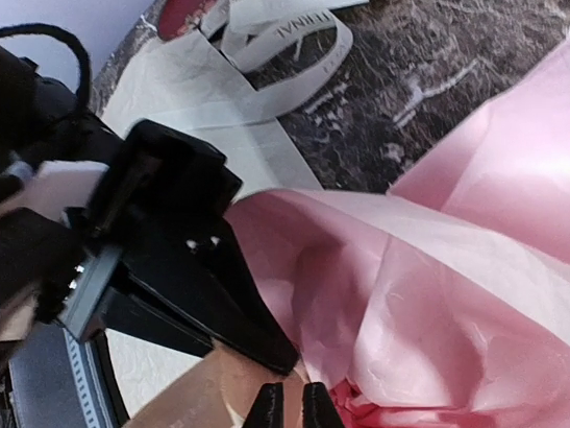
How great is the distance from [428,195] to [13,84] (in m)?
0.175

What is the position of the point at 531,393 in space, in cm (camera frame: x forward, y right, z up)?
(9.0, 8.3, -6.0)

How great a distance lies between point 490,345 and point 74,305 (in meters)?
0.159

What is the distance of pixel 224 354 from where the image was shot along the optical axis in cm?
12.0

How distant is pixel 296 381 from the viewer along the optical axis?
0.133m

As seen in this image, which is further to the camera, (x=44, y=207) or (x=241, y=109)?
(x=241, y=109)

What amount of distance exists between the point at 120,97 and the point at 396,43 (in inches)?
14.75

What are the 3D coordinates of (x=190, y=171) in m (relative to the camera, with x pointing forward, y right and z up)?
(0.142, -0.039, 0.017)

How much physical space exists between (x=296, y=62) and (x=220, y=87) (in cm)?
7.8

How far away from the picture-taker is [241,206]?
172 mm

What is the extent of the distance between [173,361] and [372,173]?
8.74 inches

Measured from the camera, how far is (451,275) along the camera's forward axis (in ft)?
0.368

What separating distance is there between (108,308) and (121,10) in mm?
583

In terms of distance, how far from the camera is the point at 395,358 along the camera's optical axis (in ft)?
0.398

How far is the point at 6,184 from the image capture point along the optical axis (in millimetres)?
76

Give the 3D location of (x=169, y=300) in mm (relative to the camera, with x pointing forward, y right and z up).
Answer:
(120, -41, -31)

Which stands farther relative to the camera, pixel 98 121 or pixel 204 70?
pixel 204 70

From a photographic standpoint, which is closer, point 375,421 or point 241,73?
point 375,421

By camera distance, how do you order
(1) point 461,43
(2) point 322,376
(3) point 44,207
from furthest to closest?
1. (1) point 461,43
2. (2) point 322,376
3. (3) point 44,207

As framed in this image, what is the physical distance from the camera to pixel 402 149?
8.22 inches

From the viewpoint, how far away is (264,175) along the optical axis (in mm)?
265

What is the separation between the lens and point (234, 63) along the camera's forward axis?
0.296m

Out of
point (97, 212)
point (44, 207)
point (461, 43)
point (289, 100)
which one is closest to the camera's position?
point (44, 207)
